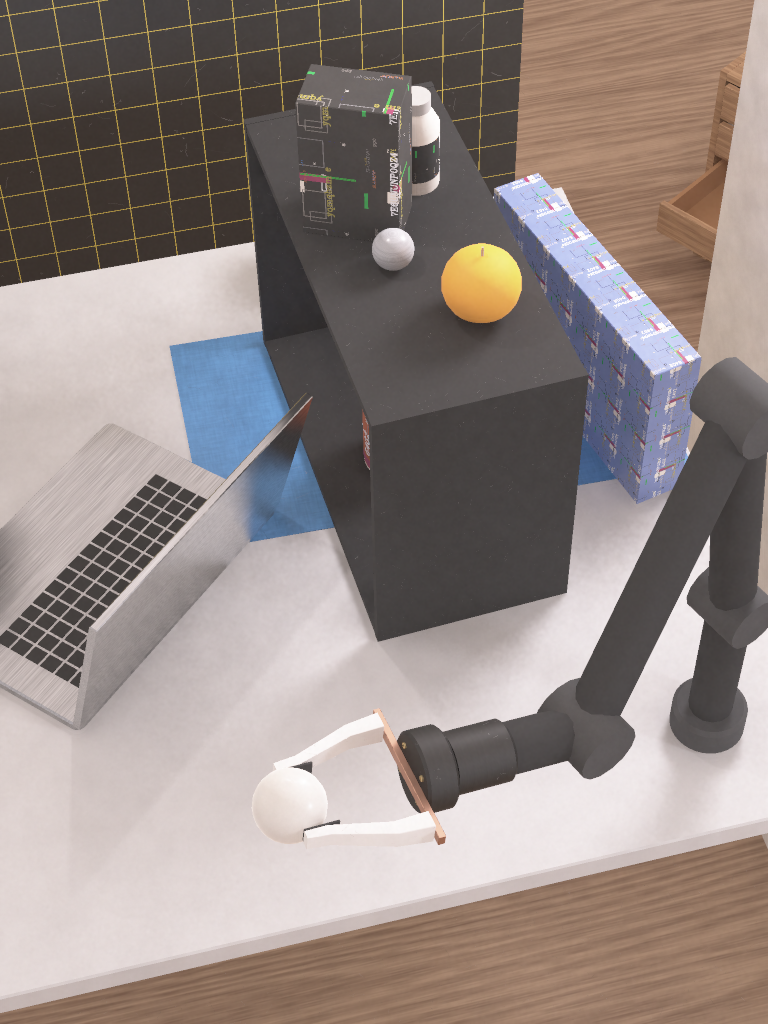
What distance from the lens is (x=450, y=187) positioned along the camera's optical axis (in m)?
1.822

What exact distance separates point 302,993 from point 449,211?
128.5cm

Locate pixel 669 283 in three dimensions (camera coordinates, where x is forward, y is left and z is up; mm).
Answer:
(3550, -549, 439)

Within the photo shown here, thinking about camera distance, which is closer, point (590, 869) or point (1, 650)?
point (590, 869)

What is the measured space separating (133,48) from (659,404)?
844 millimetres

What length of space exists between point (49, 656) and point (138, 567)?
0.138 m

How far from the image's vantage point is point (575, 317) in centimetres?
194.0

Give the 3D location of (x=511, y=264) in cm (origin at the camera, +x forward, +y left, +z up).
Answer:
(166.3, -11.5, 22.3)

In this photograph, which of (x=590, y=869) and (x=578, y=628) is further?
(x=578, y=628)

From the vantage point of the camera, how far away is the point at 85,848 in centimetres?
171.3

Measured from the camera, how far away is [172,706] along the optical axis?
181.4cm

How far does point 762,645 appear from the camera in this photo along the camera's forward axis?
1.851 meters

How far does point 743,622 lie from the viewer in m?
1.609

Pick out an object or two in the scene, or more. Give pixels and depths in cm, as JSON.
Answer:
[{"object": "ball", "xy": [393, 249], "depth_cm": 171.5}, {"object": "box", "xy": [354, 151], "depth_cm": 169.2}]

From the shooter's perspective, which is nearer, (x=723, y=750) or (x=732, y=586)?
(x=732, y=586)

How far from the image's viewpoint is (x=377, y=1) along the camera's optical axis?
2.297 meters

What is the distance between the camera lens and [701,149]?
3808mm

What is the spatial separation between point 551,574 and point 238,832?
0.410 m
